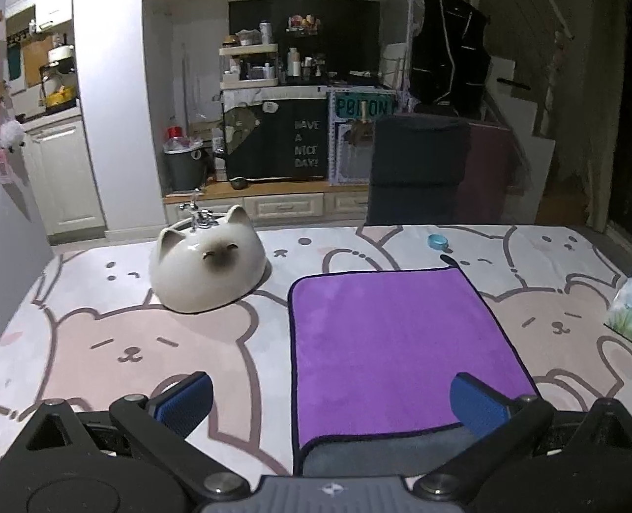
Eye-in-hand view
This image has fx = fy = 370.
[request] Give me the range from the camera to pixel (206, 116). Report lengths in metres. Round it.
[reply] Looks like 2.31 metres.
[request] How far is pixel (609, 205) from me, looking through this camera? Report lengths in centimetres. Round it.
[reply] Close to 232 centimetres.
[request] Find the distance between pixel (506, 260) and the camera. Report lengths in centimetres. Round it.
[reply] The depth is 62 centimetres.
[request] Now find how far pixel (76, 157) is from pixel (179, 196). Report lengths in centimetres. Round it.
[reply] ~75 centimetres
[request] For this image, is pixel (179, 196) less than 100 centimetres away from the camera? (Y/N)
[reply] N
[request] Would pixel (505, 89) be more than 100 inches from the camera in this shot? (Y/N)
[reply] N
